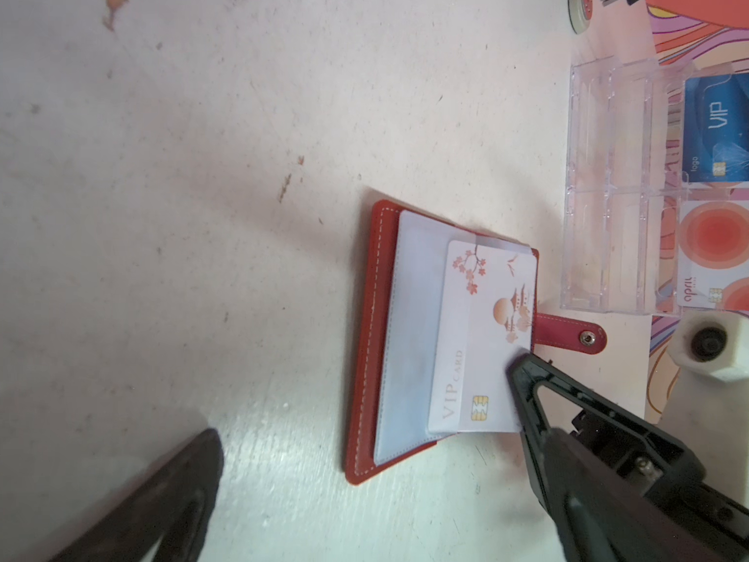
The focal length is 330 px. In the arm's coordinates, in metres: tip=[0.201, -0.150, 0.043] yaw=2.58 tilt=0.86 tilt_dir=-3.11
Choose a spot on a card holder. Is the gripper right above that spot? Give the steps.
Card holder: at (365, 340)
Going straight down, the gripper lands at: (313, 412)
Error right in the picture ≈ 0.021 m
Error up in the picture ≈ 0.021 m
Picture right, in the arm's axes = (cos(yaw), sin(yaw)) = (cos(2.58), sin(2.58)) = (-0.846, 0.533)
Picture up, in the arm's axes = (-sin(yaw), cos(yaw)) = (-0.533, -0.846)
Move = error right × picture right + error up × picture up = 0.021 × (-0.846, 0.533) + 0.021 × (-0.533, -0.846) = (-0.029, -0.007) m
Goal = tip + move = (0.201, -0.150) + (-0.029, -0.007) = (0.172, -0.157) m
Distance to move = √((-0.029)² + (-0.007)²) = 0.030 m
Lined up (within 0.02 m)? 0.030 ≥ 0.02, so no
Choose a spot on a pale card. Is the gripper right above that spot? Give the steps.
Pale card: at (484, 330)
Going straight down, the gripper lands at: (313, 412)
Error right in the picture ≈ 0.085 m
Error up in the picture ≈ 0.018 m
Picture right, in the arm's axes = (cos(yaw), sin(yaw)) = (cos(2.58), sin(2.58)) = (-0.846, 0.533)
Picture up, in the arm's axes = (-sin(yaw), cos(yaw)) = (-0.533, -0.846)
Move = error right × picture right + error up × picture up = 0.085 × (-0.846, 0.533) + 0.018 × (-0.533, -0.846) = (-0.082, 0.030) m
Goal = tip + move = (0.201, -0.150) + (-0.082, 0.030) = (0.119, -0.120) m
Distance to move = √((-0.082)² + 0.030²) = 0.087 m
Lined up (within 0.02 m)? 0.087 ≥ 0.02, so no
